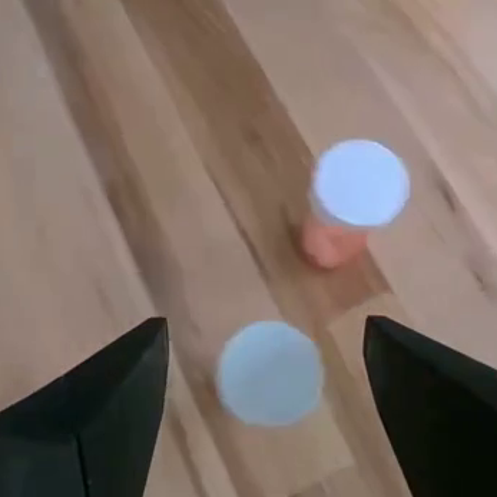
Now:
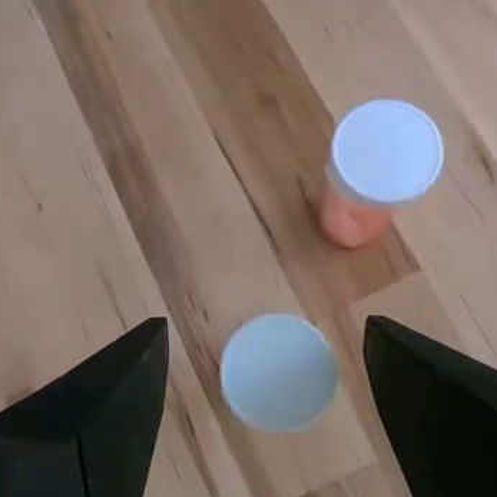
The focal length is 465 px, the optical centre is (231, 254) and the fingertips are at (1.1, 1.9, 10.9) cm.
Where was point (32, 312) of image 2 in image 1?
[30, 326]
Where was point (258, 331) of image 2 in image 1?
[252, 337]
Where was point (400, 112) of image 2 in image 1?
[371, 151]
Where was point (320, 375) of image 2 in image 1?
[308, 379]
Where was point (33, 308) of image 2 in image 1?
[32, 322]
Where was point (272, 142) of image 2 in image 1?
[257, 174]
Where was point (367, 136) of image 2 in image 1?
[345, 171]
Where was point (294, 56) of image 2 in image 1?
[278, 100]
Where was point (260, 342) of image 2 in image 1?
[255, 347]
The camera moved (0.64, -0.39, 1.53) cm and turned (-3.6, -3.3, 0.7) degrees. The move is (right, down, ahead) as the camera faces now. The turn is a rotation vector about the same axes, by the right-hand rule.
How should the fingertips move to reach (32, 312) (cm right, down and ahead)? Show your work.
In image 1: (30, 326)
Lens distortion: small
Corrected for the turn = (30, 326) rotated by (3.6, 3.3, -0.7) degrees = (63, 297)
Disparity in x = 63 − 32 = 31 px
Pixels from centre = 63 − 231 = -168 px
Depth = (focal length × move right − pixels from centre × move ahead) / disparity = (465 × 0.64 − (-168) × 1.53) / 31 = (297.6 − (-257.04)) / 31 = 554.64 / 31 = 17.9 cm
Right of the camera = (x − centre x) × depth / focal length = (32 − 231) × 17.9 / 465 = -7.7 cm
Down from the camera = (y − centre y) × depth / focal length = (312 − 254) × 17.9 / 465 = 2.2 cm
From the fingertips = (right, down, depth) − fingertips = (-7.7, 2.2, 17.9) − (1.1, 1.9, 10.9) = (-8.8, 0.3, 7.0) cm
If I closed now, would that point be between the fingertips? no
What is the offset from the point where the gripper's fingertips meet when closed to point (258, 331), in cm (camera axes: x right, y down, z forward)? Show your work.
In image 1: (252, 337)
Lens distortion: small
Corrected for the turn = (252, 337) rotated by (3.6, 3.3, -0.7) degrees = (279, 307)
Disparity in y = 307 − 331 = -24 px
Pixels from centre = 307 − 254 = 53 px
Depth = (focal length × move down − pixels from centre × move ahead) / disparity = (465 × (-0.39) − 53 × 1.53) / (-24) = (-181.35 − 81.09) / (-24) = -262.44 / (-24) = 10.9 cm
Right of the camera = (x − centre x) × depth / focal length = (258 − 231) × 10.9 / 465 = 0.6 cm
Down from the camera = (y − centre y) × depth / focal length = (331 − 254) × 10.9 / 465 = 1.8 cm
From the fingertips = (right, down, depth) − fingertips = (0.6, 1.8, 10.9) − (1.1, 1.9, 10.9) = (-0.5, -0.1, 0.0) cm
If I closed now, would that point be between the fingertips? yes
